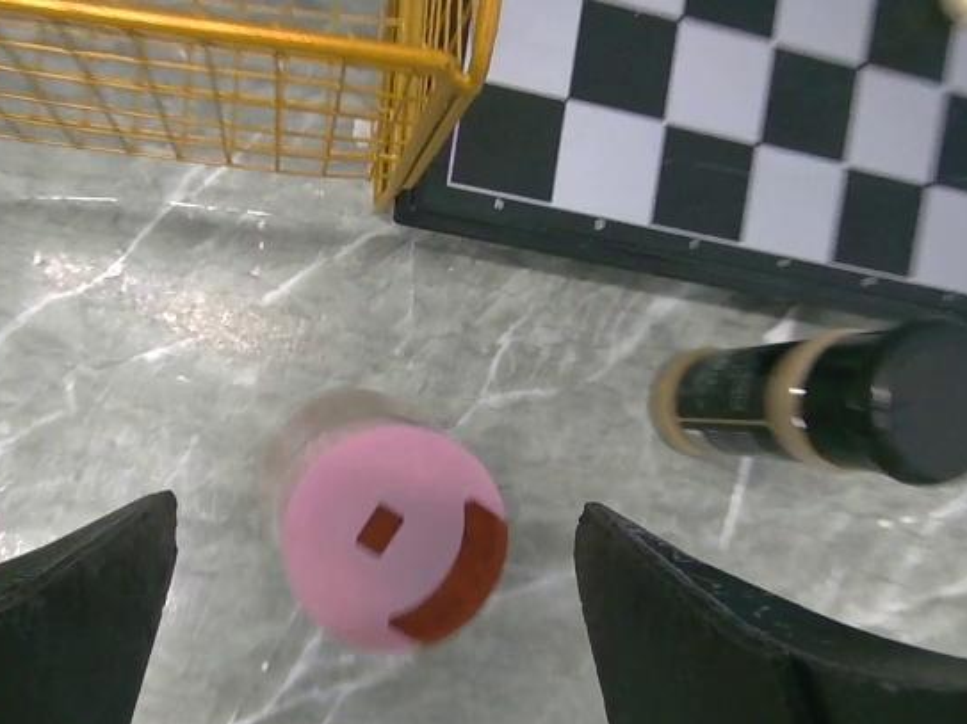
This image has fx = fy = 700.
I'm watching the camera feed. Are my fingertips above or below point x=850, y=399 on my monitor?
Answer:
In the image, the fingertips are below point x=850, y=399.
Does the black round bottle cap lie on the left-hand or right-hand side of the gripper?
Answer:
Should be right.
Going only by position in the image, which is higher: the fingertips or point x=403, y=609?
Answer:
In the image, the fingertips appear higher than point x=403, y=609.
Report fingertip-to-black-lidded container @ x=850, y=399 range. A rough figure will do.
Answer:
0.12 meters in a straight line.
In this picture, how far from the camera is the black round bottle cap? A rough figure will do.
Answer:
It's 0.16 meters away.
